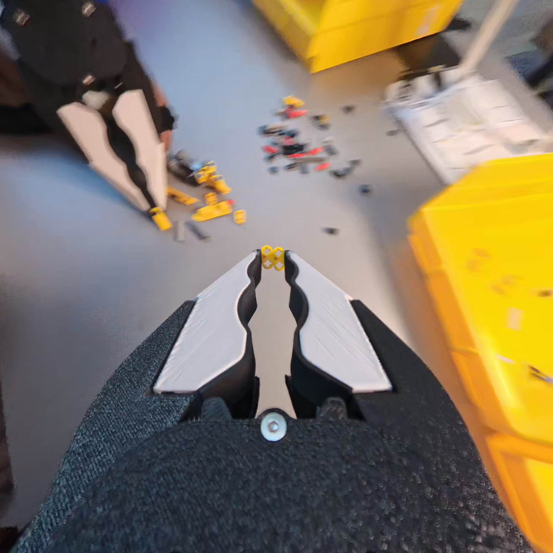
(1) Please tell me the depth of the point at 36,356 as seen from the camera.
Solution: 20.4 cm
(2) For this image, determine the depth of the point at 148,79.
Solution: 20.1 cm
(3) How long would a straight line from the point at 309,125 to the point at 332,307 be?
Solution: 31.1 cm
